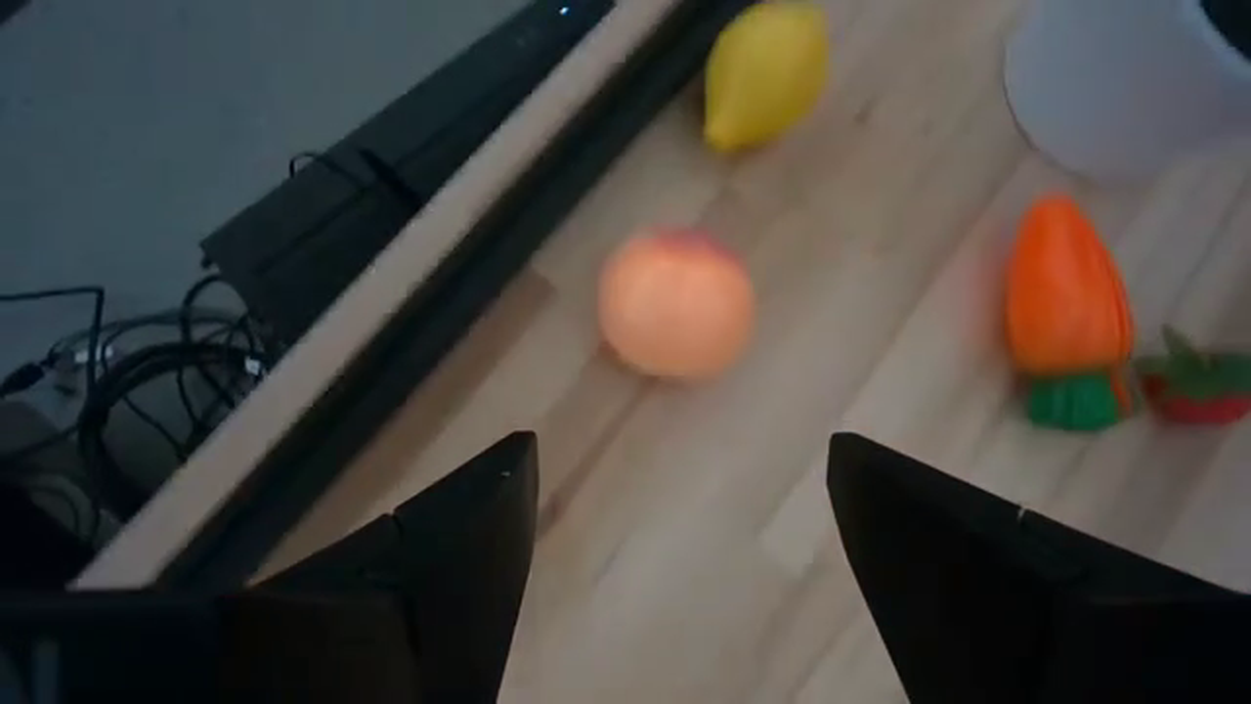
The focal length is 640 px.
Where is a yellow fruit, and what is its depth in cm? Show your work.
Pixel: (771, 51)
Endpoints: (706, 74), (825, 78)
Size in the image = √((825 − 706)² + (78 − 74)²) = 119 px
True size ≈ 4.4 cm
Distance = focal length × true size ÷ size in the image = 640 × 4.4 ÷ 119 = 23.7 cm
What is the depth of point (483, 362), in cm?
23.0
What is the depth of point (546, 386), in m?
0.233
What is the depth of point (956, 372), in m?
0.259
